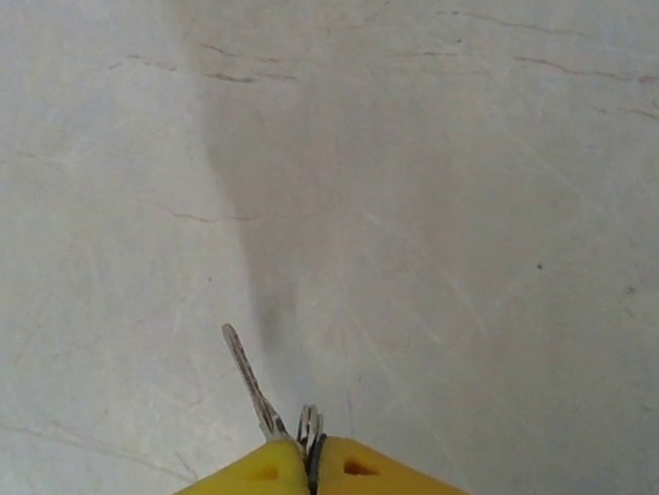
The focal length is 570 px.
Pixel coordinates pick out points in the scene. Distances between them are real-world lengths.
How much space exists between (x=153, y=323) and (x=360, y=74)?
0.06 m

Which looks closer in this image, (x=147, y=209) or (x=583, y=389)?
(x=583, y=389)

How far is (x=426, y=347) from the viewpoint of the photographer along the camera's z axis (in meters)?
0.10

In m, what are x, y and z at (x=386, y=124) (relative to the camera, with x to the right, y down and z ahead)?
(0.010, -0.021, 0.097)

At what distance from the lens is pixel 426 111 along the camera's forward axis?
9.5 centimetres

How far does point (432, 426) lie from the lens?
0.10m

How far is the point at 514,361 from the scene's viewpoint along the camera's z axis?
9.4cm

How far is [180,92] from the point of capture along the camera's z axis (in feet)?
0.35

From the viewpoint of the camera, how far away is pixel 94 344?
4.64 inches

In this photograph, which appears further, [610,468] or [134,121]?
[134,121]

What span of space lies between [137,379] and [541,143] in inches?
3.50

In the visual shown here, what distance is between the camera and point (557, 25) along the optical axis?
89 mm

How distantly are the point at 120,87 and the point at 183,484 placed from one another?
82 millimetres

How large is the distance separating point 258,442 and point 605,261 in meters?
0.07

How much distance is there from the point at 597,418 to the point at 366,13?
0.08 m

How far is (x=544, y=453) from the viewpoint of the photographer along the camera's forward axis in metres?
0.09

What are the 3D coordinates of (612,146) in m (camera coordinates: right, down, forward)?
(0.043, -0.015, 0.088)

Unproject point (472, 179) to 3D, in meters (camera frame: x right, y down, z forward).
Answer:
(0.023, -0.011, 0.094)

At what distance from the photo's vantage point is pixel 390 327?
0.10 meters

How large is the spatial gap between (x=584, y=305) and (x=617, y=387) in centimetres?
1.4
